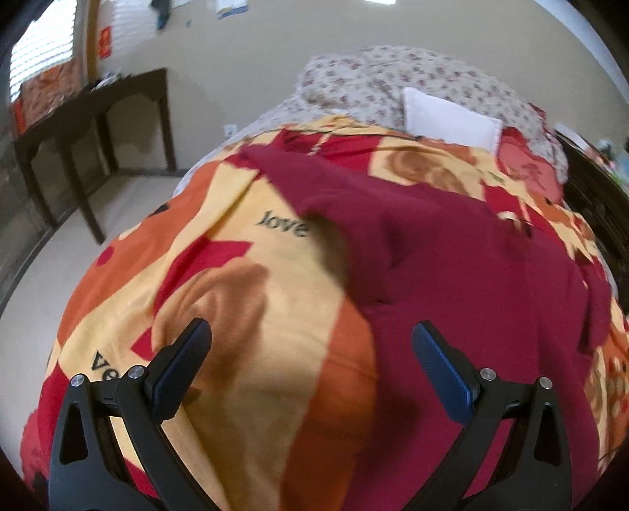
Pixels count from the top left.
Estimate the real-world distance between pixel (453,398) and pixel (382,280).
The segment joining pixel (453,398) and pixel (382,280) has a length of 12.3 cm.
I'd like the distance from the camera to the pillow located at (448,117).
Measured from the camera, the pillow located at (448,117) is 65.5 cm away.
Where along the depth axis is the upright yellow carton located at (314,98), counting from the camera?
I'd need a view that shows the upright yellow carton, and this one doesn't.
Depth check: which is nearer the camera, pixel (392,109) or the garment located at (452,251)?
Of pixel (392,109) and the garment located at (452,251), the shallower in depth is the garment located at (452,251).
